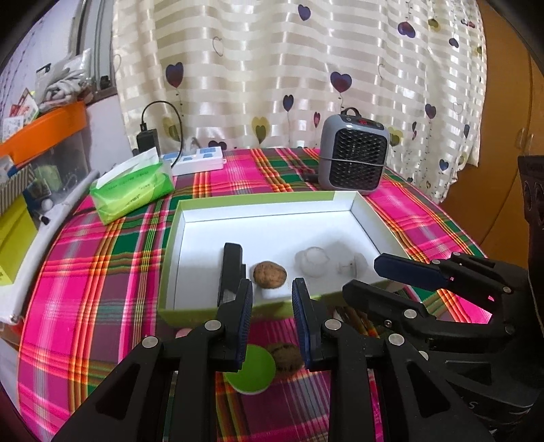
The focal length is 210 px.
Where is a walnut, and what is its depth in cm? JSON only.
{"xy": [269, 274], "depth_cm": 18.1}
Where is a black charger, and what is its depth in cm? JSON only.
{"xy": [148, 138], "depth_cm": 32.6}
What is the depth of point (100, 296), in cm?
16.3
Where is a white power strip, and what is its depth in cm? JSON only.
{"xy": [197, 162], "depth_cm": 37.1}
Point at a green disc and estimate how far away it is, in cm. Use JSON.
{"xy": [253, 369], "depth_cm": 11.2}
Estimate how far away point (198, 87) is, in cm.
37.0
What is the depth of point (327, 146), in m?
0.30
